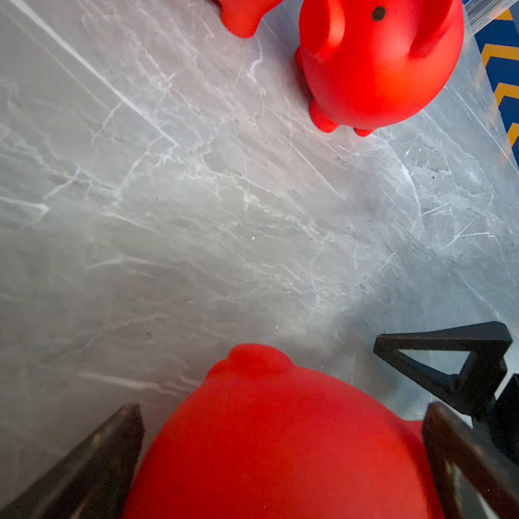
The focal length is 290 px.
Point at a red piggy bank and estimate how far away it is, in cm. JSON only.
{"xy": [379, 51], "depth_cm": 16.7}
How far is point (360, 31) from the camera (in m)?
0.17
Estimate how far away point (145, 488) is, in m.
0.08
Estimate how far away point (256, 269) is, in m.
0.17
